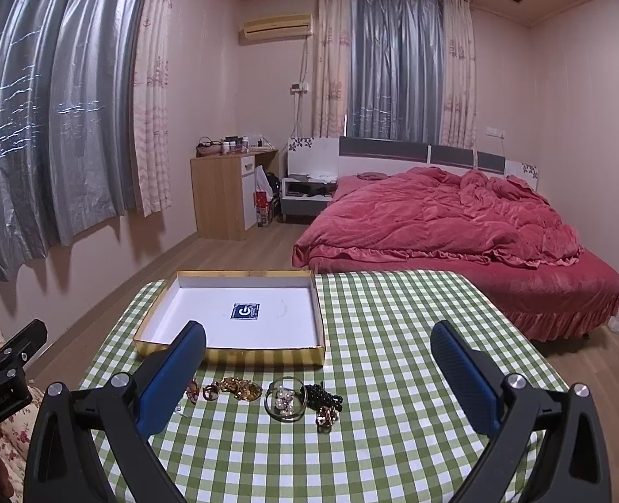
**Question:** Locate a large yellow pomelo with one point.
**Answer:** I don't see any large yellow pomelo in this image.

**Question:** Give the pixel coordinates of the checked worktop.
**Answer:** (383, 461)

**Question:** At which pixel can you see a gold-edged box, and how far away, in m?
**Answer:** (233, 355), 0.49 m

